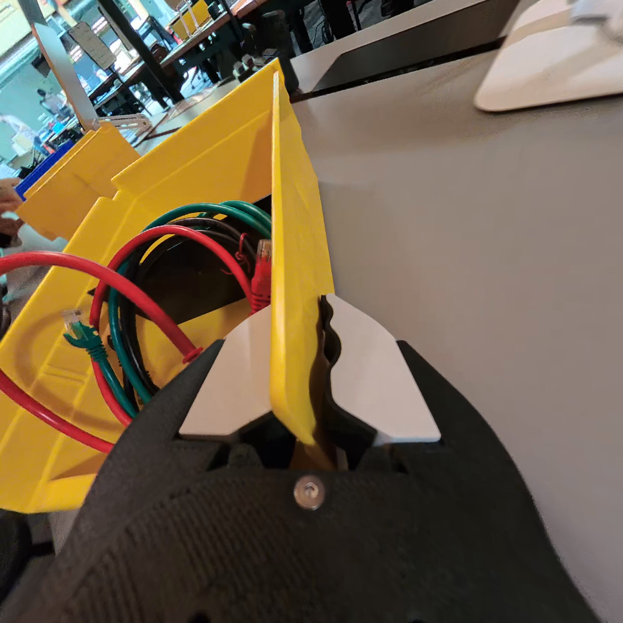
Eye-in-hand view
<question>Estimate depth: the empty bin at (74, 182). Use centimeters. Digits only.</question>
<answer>57.3</answer>
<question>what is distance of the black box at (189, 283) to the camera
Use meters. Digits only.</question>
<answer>0.211</answer>
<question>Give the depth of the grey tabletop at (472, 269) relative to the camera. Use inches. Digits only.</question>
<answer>6.5</answer>
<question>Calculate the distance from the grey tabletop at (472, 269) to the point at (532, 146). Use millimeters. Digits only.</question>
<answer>110</answer>
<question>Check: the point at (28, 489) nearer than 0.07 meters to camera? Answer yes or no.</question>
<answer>No.</answer>
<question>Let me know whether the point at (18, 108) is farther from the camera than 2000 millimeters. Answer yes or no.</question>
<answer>Yes.</answer>
